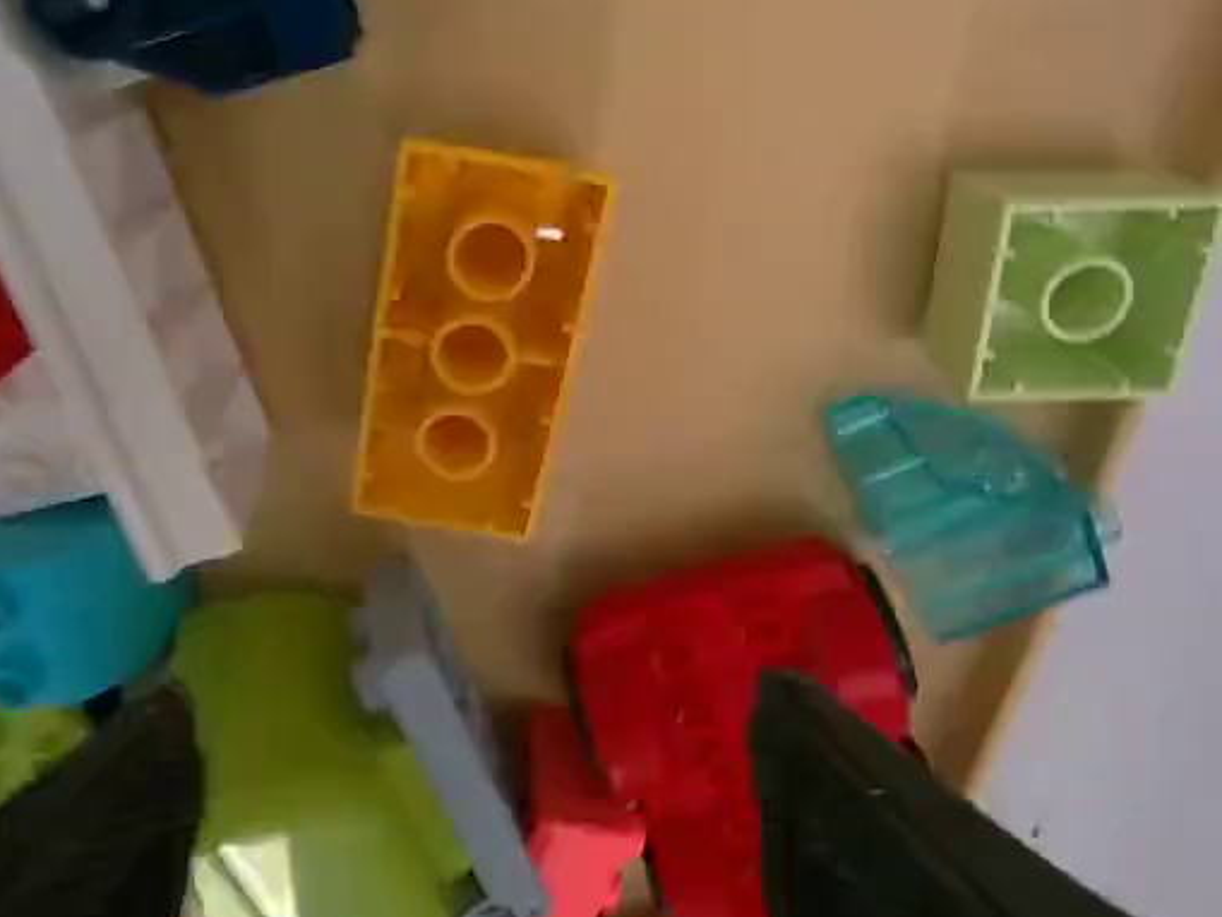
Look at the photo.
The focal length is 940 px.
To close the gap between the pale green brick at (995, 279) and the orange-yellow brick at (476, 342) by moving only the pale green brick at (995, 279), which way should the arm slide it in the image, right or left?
left
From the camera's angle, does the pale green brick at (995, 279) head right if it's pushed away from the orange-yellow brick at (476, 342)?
yes
